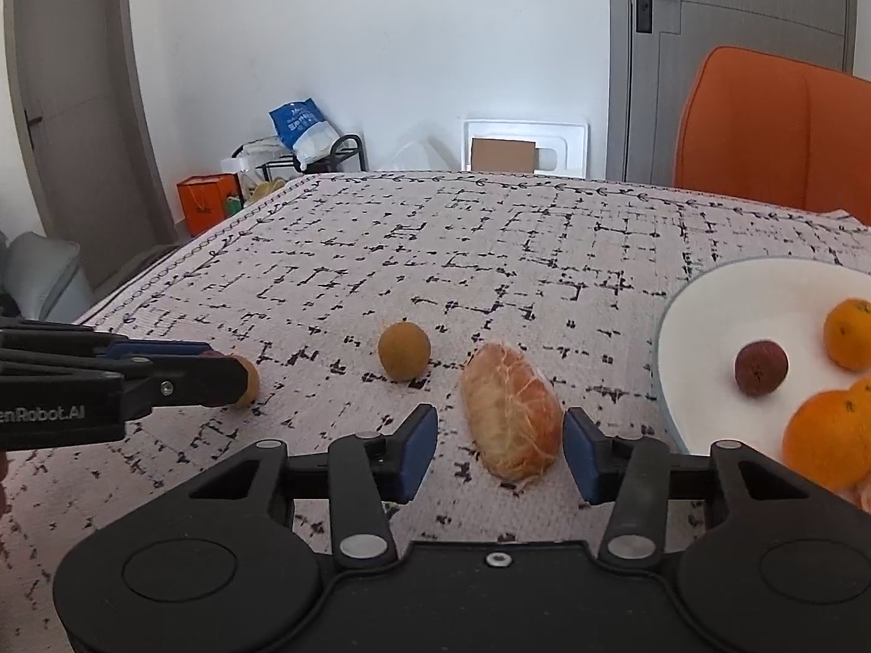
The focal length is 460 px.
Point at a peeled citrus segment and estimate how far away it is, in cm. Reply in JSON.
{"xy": [512, 419], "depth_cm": 17.2}
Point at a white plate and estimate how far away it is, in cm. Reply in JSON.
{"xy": [700, 306], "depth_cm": 19.7}
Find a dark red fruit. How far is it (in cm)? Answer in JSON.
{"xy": [761, 367], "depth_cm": 17.4}
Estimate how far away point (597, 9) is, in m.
1.276
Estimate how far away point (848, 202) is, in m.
0.556
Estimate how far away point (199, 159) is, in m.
2.071
